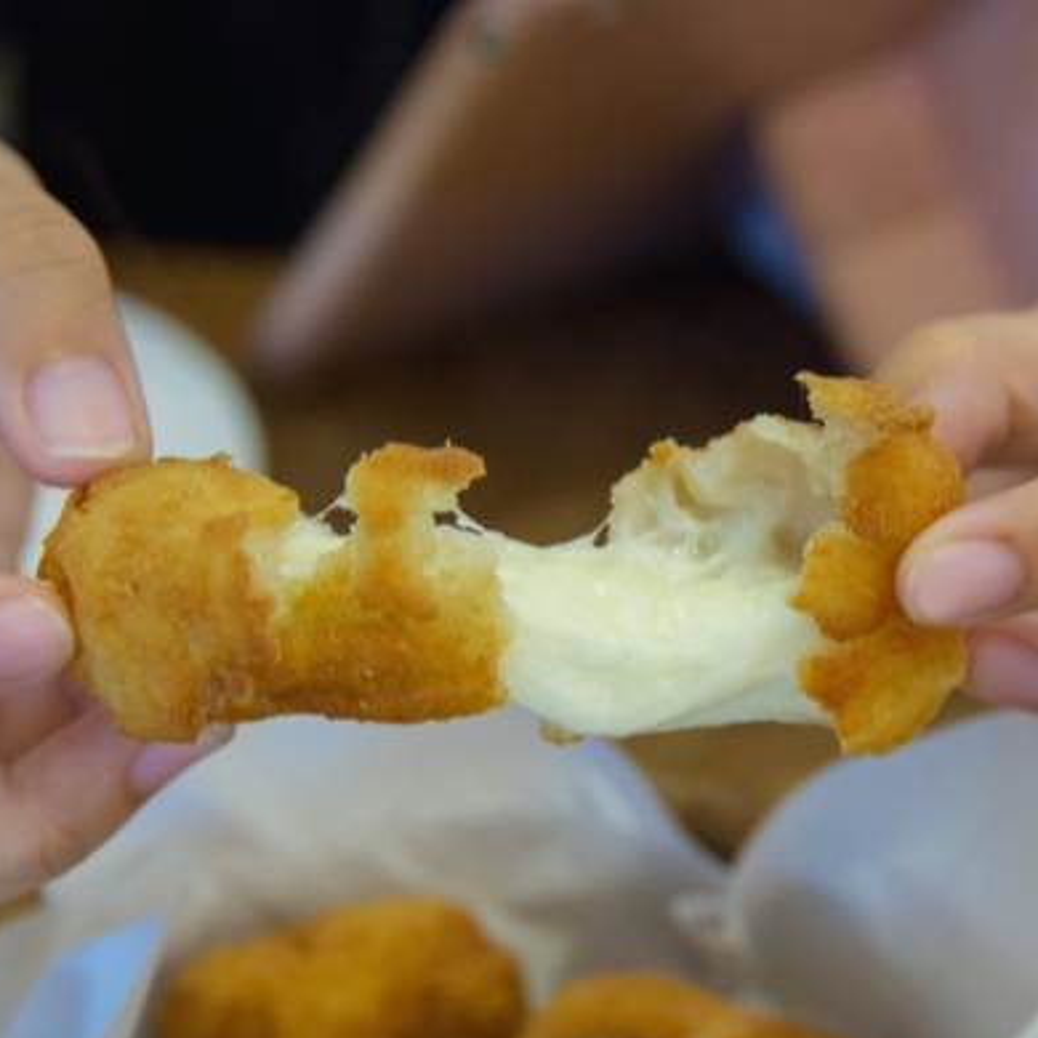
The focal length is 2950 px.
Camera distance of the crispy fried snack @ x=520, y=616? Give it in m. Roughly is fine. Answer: 0.35
